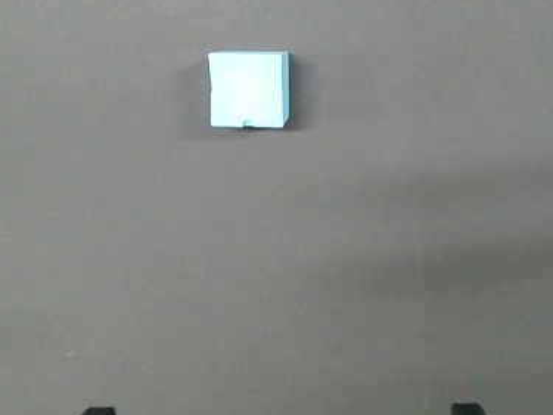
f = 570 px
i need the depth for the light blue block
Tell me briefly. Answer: Depth: 47.5 centimetres.
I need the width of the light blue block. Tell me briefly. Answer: Approximately 6.4 centimetres.
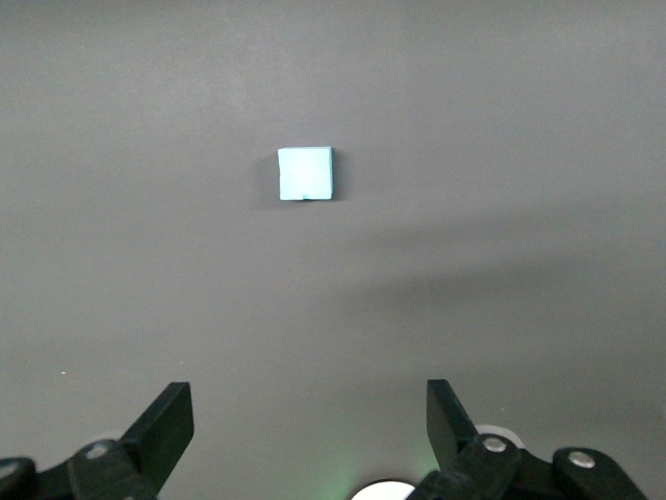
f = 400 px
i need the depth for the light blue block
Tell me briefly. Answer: Depth: 48.2 centimetres.
